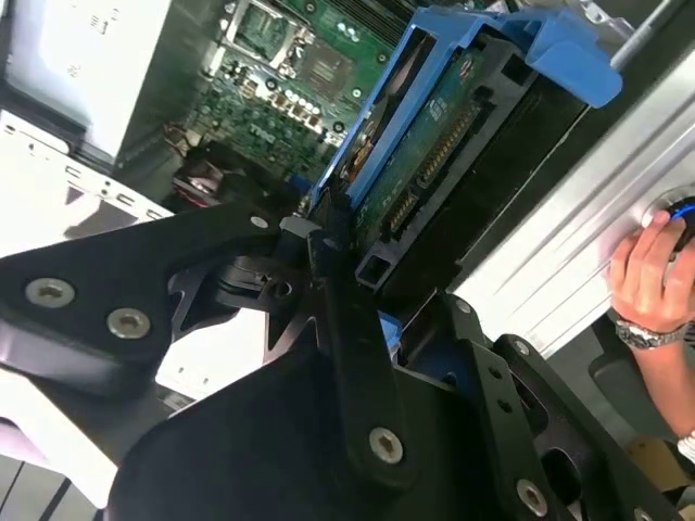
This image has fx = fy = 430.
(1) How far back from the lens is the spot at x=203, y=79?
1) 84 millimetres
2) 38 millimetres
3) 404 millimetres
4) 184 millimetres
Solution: 3) 404 millimetres
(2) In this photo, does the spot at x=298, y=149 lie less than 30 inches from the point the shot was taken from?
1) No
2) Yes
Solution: 2) Yes
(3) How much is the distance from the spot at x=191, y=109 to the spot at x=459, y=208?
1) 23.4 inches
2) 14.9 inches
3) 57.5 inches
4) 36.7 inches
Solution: 2) 14.9 inches
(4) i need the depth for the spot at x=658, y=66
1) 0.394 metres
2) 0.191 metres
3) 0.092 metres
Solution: 1) 0.394 metres
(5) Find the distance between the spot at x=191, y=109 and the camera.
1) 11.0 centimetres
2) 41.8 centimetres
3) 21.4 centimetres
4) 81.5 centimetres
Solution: 2) 41.8 centimetres
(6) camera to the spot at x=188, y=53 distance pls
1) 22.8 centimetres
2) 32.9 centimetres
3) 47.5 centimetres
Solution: 2) 32.9 centimetres
